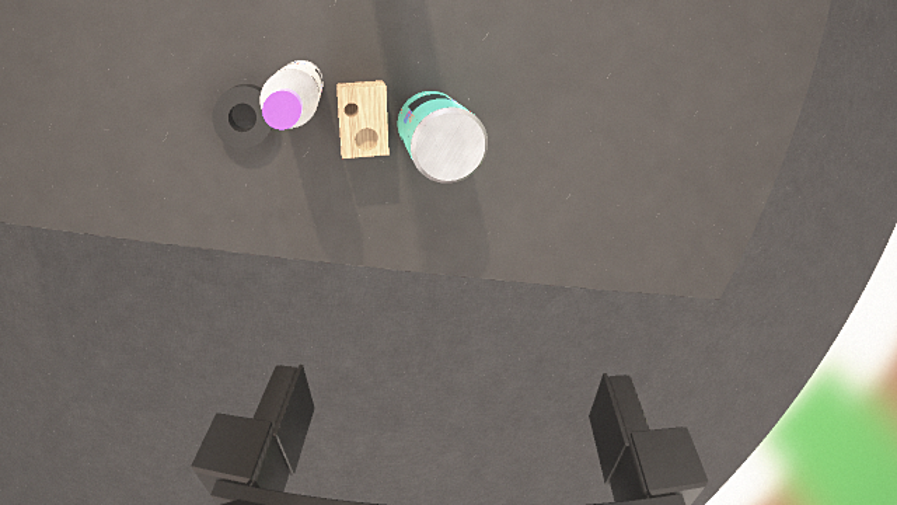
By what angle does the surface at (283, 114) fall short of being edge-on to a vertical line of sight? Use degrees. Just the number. 90
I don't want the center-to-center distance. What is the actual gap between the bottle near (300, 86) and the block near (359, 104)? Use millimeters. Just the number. 15
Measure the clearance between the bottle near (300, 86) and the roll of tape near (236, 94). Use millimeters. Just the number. 11
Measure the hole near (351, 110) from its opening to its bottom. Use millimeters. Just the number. 24
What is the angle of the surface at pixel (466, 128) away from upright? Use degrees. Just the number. 90
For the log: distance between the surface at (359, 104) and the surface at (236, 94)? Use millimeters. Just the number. 135
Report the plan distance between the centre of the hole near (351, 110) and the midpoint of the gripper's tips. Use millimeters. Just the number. 30
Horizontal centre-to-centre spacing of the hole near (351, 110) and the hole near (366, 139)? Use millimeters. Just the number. 35
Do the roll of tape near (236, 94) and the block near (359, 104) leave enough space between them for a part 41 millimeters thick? Yes.
